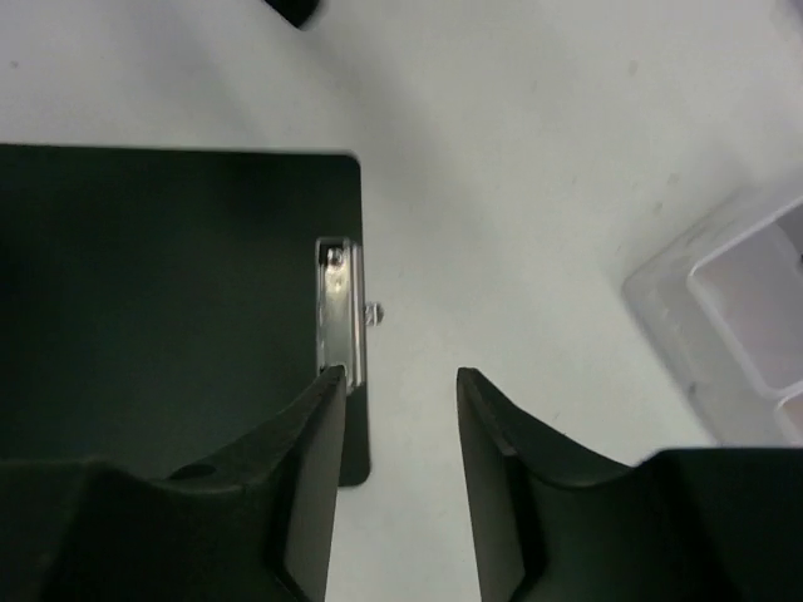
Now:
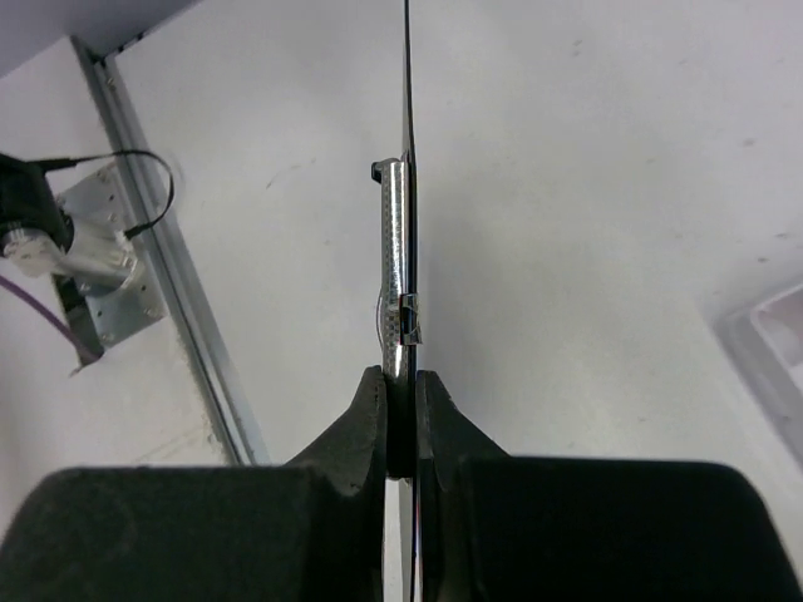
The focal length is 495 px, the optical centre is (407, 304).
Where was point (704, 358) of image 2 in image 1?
[614, 328]
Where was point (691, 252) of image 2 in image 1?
[589, 201]
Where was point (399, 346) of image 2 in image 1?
moved
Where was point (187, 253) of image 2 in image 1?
out of view
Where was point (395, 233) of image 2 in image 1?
moved
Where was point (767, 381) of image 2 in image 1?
[690, 350]
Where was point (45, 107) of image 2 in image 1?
out of view
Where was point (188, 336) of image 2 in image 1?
out of view
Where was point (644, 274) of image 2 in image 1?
[541, 231]
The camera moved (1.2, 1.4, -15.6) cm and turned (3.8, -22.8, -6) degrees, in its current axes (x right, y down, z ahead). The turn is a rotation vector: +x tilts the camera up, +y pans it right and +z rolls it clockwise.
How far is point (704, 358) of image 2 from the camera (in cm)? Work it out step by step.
In image 1: (614, 328)
Lens distortion: small
Without the rotation = (614, 328) rotated by (-3.8, 22.8, 6) degrees = (906, 416)
Parallax in x = 906 - 704 = 202 px
Pixels from centre = 906 - 407 = 499 px
Depth = (focal length * move right - pixels from centre * move ahead) / parallax = (495 * 1.2 - 499 * (-15.6)) / 202 = (594 - (-7784.4)) / 202 = 8378.4 / 202 = 41.5 cm
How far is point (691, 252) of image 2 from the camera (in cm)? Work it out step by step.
In image 1: (589, 201)
Lens distortion: small
Without the rotation = (589, 201) rotated by (-3.8, 22.8, 6) degrees = (876, 248)
Parallax in x = 876 - 691 = 185 px
Pixels from centre = 876 - 407 = 469 px
Depth = (focal length * move right - pixels from centre * move ahead) / parallax = (495 * 1.2 - 469 * (-15.6)) / 185 = (594 - (-7316.4)) / 185 = 7910.4 / 185 = 42.8 cm
